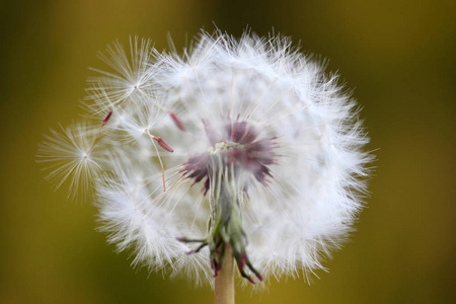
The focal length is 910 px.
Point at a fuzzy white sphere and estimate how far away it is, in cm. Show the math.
Position in the image: (209, 115)
Edge pixels: (45, 145), (364, 175)
Apparent size = sqrt((364 - 45)^2 + (175 - 145)^2) = 320 px
Actual size ≈ 4.7 cm
Depth = focal length * actual size / apparent size = 910 * 4.7 / 320 = 13.4 cm
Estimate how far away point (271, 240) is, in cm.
13.4
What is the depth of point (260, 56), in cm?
13.3
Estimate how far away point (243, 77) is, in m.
0.134
